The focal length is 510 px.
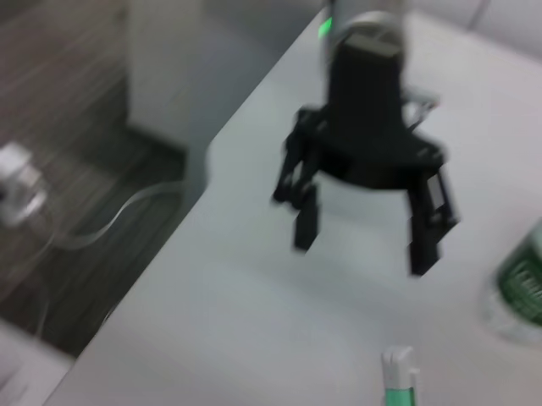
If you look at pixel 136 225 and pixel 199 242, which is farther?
pixel 136 225

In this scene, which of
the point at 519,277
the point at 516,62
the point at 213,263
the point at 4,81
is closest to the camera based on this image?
the point at 519,277

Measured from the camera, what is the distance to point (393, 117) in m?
0.315

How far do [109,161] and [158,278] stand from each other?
1.228 meters

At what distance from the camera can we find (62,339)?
1155 mm

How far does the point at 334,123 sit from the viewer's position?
306 mm

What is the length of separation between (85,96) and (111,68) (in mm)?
173

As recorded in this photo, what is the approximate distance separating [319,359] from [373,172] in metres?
0.141

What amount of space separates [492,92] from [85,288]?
1007mm

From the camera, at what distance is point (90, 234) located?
1346 millimetres

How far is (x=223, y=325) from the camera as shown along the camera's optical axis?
361 mm

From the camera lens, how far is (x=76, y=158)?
4.949 feet

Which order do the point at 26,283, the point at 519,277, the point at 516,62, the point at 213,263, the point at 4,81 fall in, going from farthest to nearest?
the point at 4,81 > the point at 26,283 > the point at 516,62 > the point at 213,263 > the point at 519,277

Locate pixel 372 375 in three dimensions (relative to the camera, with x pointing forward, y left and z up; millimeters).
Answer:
(356, -66, -119)

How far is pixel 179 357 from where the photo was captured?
0.338m

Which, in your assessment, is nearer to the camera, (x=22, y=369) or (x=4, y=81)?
(x=22, y=369)

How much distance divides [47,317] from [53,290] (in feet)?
0.243

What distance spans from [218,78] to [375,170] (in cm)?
71.4

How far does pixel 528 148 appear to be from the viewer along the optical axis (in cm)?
58.9

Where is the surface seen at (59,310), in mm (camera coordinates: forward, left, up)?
(1205, 505, -249)

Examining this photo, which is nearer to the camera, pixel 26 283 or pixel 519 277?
pixel 519 277

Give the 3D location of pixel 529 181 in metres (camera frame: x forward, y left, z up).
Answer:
(0.548, -0.268, 0.024)

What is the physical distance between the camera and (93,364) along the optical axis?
1.065 feet
